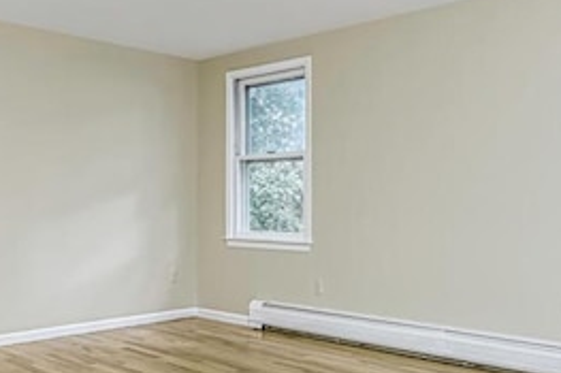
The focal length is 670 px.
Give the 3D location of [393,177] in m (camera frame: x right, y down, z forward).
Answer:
(0.84, -0.06, 4.83)

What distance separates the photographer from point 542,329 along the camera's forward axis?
390cm

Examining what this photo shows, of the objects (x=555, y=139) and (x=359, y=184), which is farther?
(x=359, y=184)

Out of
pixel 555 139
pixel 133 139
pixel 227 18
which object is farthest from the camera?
pixel 133 139

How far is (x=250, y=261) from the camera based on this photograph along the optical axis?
5.99 meters

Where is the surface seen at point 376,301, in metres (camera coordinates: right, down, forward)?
(0.73, 0.86, 4.91)

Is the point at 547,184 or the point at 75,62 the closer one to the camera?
the point at 547,184

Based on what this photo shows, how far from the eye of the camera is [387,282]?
4.84 meters

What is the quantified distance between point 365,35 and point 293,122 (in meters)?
1.09

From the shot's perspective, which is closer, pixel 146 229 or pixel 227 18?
pixel 227 18

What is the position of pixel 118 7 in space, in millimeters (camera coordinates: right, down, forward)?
(-1116, -1261, 4927)

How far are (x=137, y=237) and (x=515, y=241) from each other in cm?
342

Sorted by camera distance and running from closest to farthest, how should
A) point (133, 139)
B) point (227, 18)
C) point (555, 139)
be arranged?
point (555, 139)
point (227, 18)
point (133, 139)

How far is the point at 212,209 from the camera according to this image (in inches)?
252

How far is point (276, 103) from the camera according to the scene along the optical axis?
5988mm

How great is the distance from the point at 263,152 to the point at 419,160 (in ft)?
5.91

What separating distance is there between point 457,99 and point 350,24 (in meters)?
1.16

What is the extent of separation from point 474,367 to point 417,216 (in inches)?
43.9

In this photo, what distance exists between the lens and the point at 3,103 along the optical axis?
5.41m

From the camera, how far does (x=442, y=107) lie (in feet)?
14.8

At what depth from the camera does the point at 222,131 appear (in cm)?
633

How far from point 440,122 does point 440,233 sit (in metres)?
0.77

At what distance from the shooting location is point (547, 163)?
391 cm
